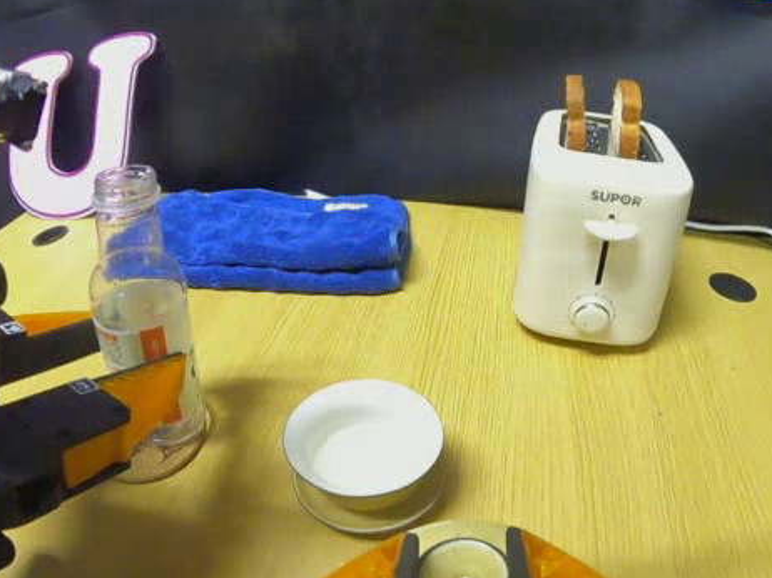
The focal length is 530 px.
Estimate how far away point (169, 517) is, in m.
0.281
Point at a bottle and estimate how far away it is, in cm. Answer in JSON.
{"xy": [137, 281], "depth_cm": 24.8}
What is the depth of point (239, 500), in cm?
30.0
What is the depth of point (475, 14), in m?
0.511
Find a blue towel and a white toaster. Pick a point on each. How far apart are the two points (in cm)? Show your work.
Blue towel: at (256, 239), depth ≈ 53.7 cm
White toaster: at (605, 206), depth ≈ 36.6 cm
Offset in the image plane ≈ 32.3 cm
Depth offset = 53.7 − 36.6 = 17.1 cm
Straight-line distance = √(offset in the image plane² + depth offset²) = √(32.3² + 17.1²) = 36.5 cm
